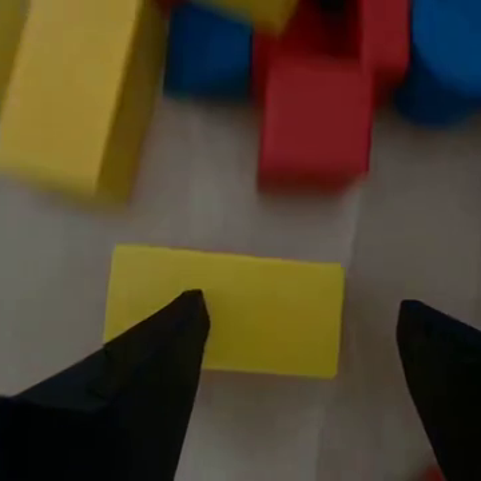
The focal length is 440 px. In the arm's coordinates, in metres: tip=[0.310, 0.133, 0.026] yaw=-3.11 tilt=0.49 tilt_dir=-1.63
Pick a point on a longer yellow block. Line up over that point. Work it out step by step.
Longer yellow block: pixel (274, 298)
Where the gripper would land: (299, 316)
Offset right in the image: about -0.007 m
Offset up in the image: about 0.004 m
Image right, in the arm's axes = (cos(yaw), sin(yaw)) = (cos(-3.11), sin(-3.11)) = (-1.000, -0.032)
Image up, in the arm's axes = (-sin(yaw), cos(yaw)) = (0.032, -1.000)
Move = offset right * image right + offset up * image up = -0.007 * (-1.000, -0.032) + 0.004 * (0.032, -1.000) = (0.007, -0.004) m
Goal = tip + move = (0.310, 0.133) + (0.007, -0.004) = (0.317, 0.129) m
Distance to move = sqrt(0.007^2 + (-0.004)^2) = 0.008 m
Lined up before moving (within 0.02 m)? 0.008 < 0.02, so yes
